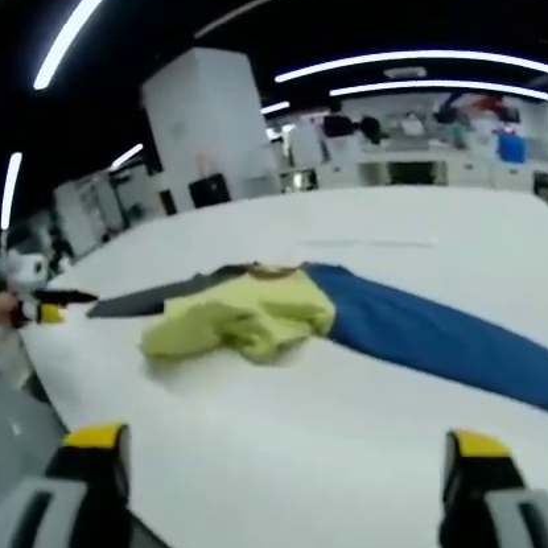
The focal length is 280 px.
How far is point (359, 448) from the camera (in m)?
0.200
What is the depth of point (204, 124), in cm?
250.8
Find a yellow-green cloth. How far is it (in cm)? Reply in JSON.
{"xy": [259, 316], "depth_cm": 33.7}
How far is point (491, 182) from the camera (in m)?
1.632
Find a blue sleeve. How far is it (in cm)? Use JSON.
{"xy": [396, 326], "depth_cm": 31.0}
